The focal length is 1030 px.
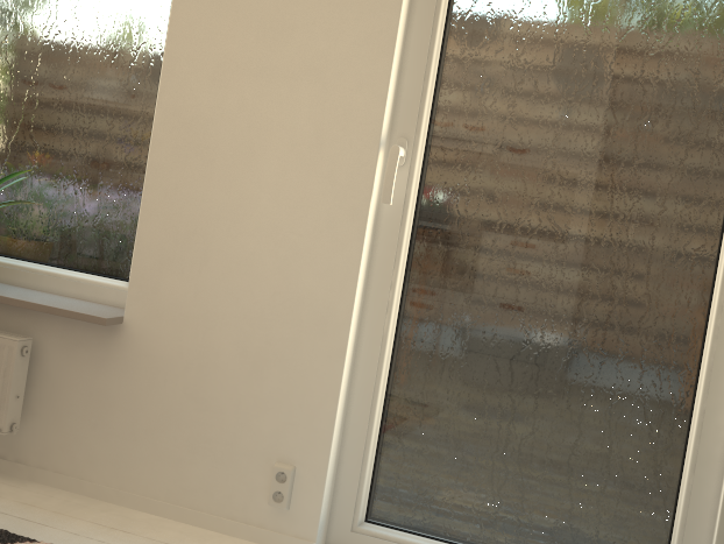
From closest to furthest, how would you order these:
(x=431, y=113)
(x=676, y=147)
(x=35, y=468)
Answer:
(x=676, y=147) < (x=431, y=113) < (x=35, y=468)

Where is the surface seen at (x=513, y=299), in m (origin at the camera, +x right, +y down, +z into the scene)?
(0.40, 0.07, 2.74)

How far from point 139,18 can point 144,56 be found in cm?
12

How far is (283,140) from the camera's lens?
280 cm

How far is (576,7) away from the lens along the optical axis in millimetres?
2671

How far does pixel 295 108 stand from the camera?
110 inches

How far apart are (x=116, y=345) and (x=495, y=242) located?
111 cm

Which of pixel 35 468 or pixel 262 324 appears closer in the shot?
pixel 262 324

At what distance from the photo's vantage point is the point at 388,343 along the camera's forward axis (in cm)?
282

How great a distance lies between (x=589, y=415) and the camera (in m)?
2.69

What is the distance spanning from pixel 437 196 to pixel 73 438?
126 centimetres

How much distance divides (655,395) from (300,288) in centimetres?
96

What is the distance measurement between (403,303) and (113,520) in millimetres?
984

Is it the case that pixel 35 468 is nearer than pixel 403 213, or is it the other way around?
pixel 403 213

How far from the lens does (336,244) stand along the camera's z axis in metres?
2.76

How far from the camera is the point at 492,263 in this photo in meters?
2.75

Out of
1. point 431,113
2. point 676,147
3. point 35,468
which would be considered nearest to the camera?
point 676,147

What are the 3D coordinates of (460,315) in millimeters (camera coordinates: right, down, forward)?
(265, 115, 2784)

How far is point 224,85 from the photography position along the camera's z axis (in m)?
2.84

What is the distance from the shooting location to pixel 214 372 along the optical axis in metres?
2.87

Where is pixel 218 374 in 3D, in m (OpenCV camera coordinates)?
(-0.40, 0.28, 2.87)

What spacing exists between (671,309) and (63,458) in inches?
69.1

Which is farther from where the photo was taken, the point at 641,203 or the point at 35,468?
the point at 35,468
